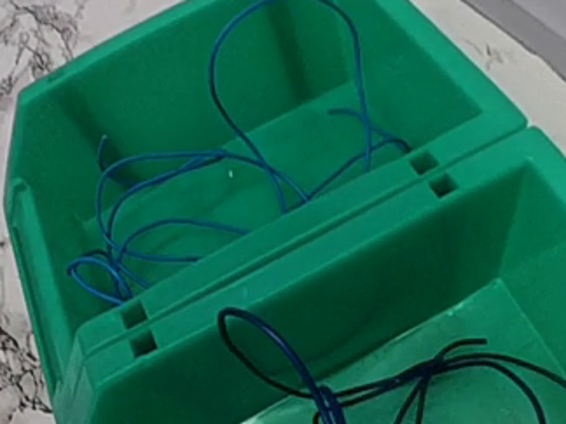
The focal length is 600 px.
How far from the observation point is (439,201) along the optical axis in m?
0.15

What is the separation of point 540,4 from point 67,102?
0.24 meters

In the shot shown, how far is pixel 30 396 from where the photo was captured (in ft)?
0.79

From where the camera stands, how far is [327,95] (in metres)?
0.28

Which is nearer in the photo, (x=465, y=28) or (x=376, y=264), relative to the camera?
(x=376, y=264)

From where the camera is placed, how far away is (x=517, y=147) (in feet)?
0.52

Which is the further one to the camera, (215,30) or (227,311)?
(215,30)

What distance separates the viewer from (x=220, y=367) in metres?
0.17

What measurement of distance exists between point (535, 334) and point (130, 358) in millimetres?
142

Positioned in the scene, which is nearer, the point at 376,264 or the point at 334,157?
the point at 376,264

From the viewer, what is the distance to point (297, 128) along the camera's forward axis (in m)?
0.28

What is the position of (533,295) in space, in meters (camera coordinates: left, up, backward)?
(-0.086, -0.028, -0.193)

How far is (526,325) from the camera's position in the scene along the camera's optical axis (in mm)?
205

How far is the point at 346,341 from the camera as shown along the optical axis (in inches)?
7.70

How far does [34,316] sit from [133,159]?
75mm

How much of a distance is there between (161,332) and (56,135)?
12.0 centimetres

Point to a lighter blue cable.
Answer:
(219, 157)

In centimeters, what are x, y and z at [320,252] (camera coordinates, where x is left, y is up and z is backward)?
(-1.0, -1.0, -15.4)
